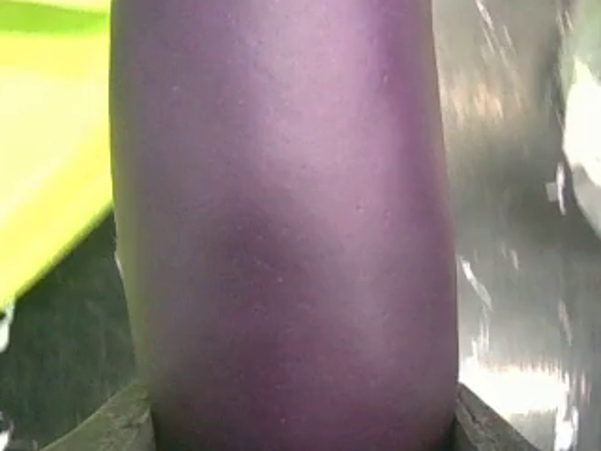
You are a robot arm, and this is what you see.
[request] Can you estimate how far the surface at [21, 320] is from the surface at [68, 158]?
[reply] 7 cm
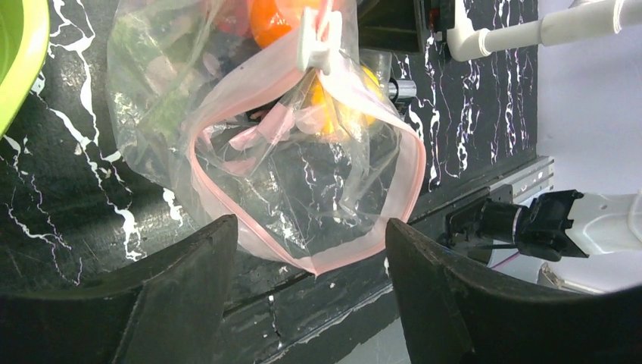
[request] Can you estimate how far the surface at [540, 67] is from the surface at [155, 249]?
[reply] 74 cm
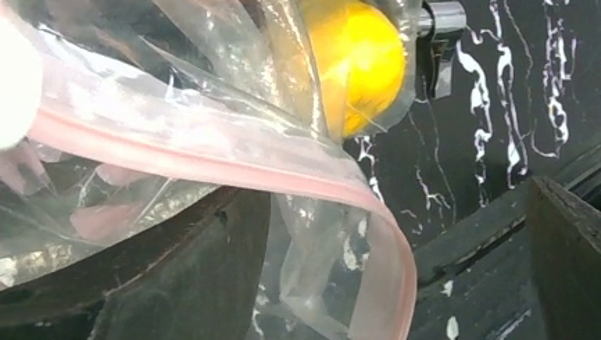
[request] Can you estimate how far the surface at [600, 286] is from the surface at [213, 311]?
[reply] 7 cm
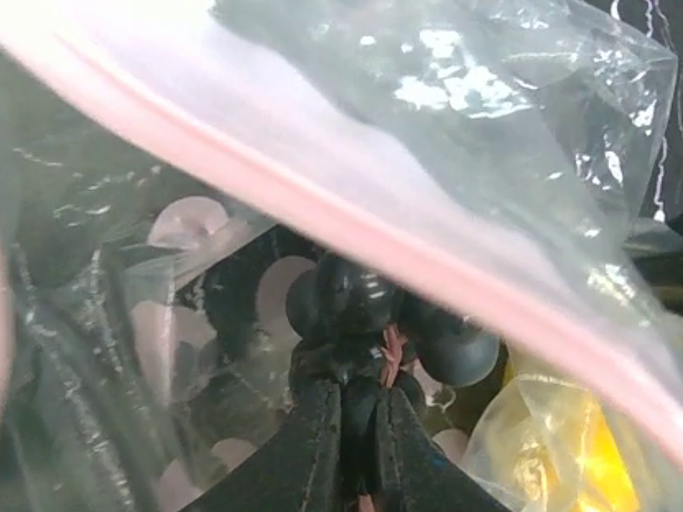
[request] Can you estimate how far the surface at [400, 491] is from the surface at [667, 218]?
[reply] 26 cm
